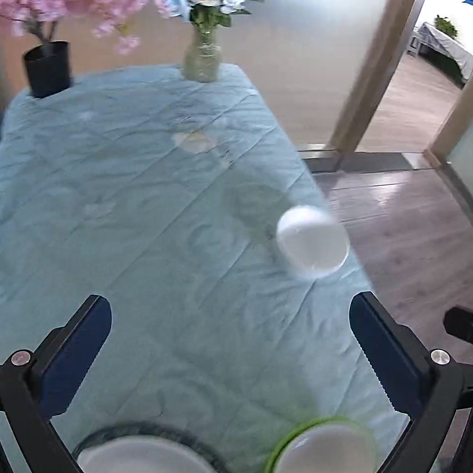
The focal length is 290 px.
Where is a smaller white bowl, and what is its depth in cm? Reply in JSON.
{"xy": [310, 238], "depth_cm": 36.0}
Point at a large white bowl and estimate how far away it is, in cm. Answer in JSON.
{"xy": [326, 447], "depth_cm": 21.3}
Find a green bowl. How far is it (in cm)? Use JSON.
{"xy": [302, 428], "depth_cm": 22.1}
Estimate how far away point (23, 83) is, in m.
0.630
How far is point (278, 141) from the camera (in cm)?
55.0
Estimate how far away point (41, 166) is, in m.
0.421
